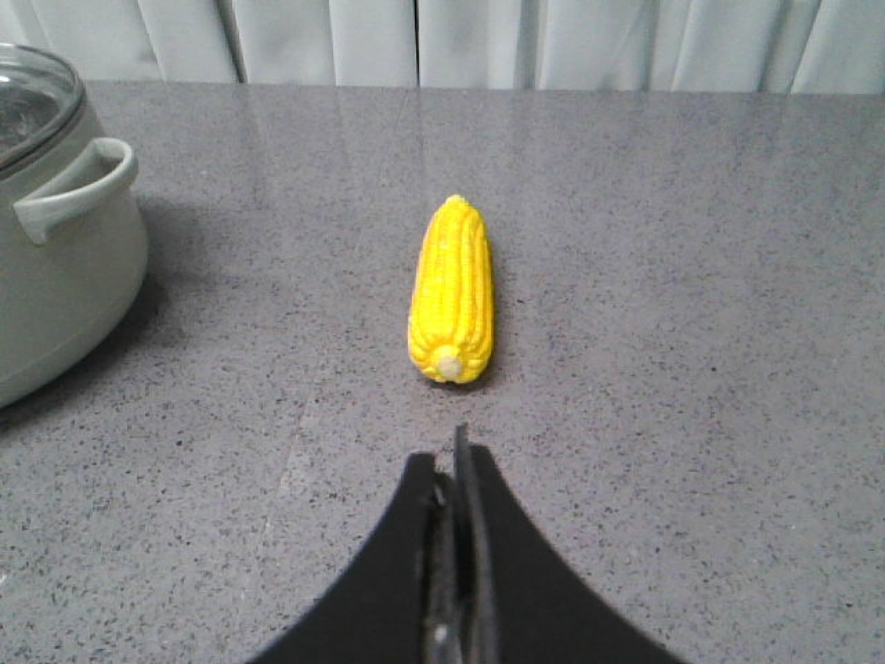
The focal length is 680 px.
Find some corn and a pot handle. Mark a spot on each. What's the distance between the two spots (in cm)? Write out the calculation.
Corn: pixel (452, 298), depth ≈ 38.8 cm
Pot handle: pixel (53, 206), depth ≈ 33.3 cm
Difference across the image ≈ 19.9 cm
Depth difference = 38.8 - 33.3 = 5.5 cm
Distance = sqrt(difference across the image^2 + depth difference^2) = sqrt(19.9^2 + 5.5^2) = 20.6 cm
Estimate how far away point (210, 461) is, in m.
0.362
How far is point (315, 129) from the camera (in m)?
0.662
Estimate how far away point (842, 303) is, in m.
0.450
